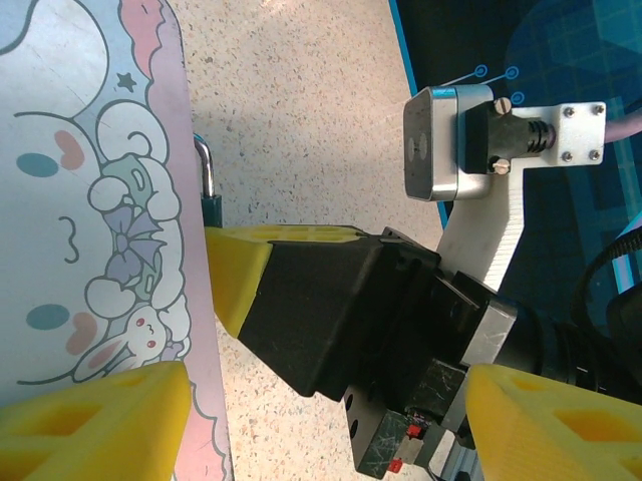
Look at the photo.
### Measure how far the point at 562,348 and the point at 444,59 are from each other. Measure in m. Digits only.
0.571

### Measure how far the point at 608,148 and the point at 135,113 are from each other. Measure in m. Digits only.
0.599

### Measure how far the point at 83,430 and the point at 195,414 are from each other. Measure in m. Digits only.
0.053

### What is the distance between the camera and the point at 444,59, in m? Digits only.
0.603

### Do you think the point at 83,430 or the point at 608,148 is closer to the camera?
point at 83,430

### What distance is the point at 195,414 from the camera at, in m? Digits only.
0.110

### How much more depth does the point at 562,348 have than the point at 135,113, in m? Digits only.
0.030

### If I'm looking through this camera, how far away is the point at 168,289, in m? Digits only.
0.110

